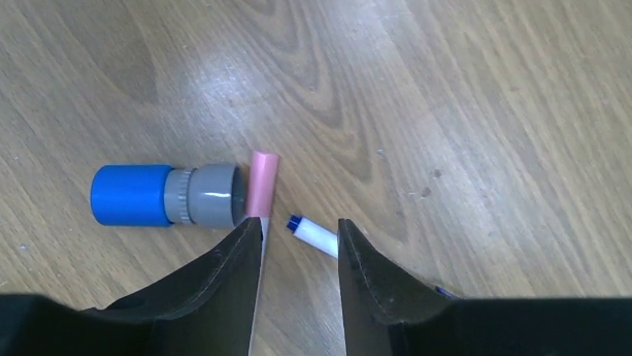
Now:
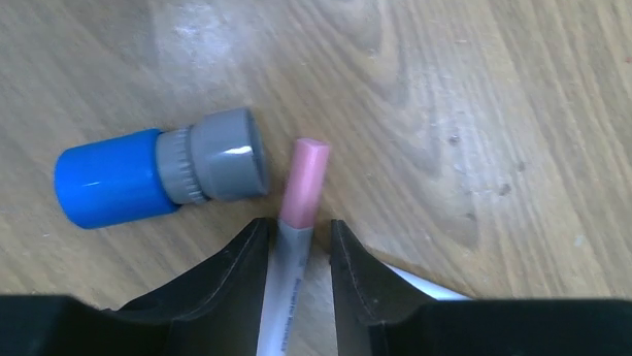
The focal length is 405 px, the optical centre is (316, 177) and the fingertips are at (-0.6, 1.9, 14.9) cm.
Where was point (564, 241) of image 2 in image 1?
[480, 235]
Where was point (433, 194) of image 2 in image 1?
[367, 196]
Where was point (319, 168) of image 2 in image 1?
[273, 174]
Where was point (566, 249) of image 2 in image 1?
[483, 241]
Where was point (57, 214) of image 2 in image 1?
[82, 213]
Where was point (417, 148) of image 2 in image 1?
[351, 160]
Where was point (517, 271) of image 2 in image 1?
[443, 261]
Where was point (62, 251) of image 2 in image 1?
[82, 242]
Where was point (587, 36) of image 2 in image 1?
[477, 72]
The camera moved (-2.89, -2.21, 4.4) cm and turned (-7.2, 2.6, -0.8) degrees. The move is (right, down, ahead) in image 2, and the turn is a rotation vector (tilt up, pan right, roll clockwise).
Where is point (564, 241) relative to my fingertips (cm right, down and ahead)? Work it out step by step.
In image 1: (480, 235)
Lens distortion: small
Without the rotation = (480, 235) rotated by (7.2, -2.6, 0.8) degrees = (457, 185)
Shift in x = 457 − 564 = -107 px
Pixels from centre = 457 − 316 = 141 px
Depth = (focal length × move right − pixels from centre × move ahead) / shift = (405 × (-2.89) − 141 × 4.4) / (-107) = (-1170.45 − 620.4) / (-107) = -1790.85 / (-107) = 16.7 cm
Right of the camera ≈ 10.4 cm
Down from the camera ≈ 2.7 cm
Offset = (right, down, depth) − fingertips = (10.4, 2.7, 16.7) − (-0.6, 1.9, 14.9) = (11.0, 0.8, 1.8) cm
Would the fingertips close on that exact spot? no
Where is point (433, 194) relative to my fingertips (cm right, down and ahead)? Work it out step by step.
In image 1: (367, 196)
Lens distortion: small
Without the rotation = (367, 196) rotated by (7.2, -2.6, 0.8) degrees = (349, 146)
Shift in x = 349 − 433 = -84 px
Pixels from centre = 349 − 316 = 33 px
Depth = (focal length × move right − pixels from centre × move ahead) / shift = (405 × (-2.89) − 33 × 4.4) / (-84) = (-1170.45 − 145.2) / (-84) = -1315.65 / (-84) = 15.7 cm
Right of the camera = (x − centre x) × depth / focal length = (433 − 316) × 15.7 / 405 = 4.5 cm
Down from the camera = (y − centre y) × depth / focal length = (194 − 177) × 15.7 / 405 = 0.7 cm
Offset = (right, down, depth) − fingertips = (4.5, 0.7, 15.7) − (-0.6, 1.9, 14.9) = (5.1, -1.2, 0.8) cm
Would the fingertips close on that exact spot? no
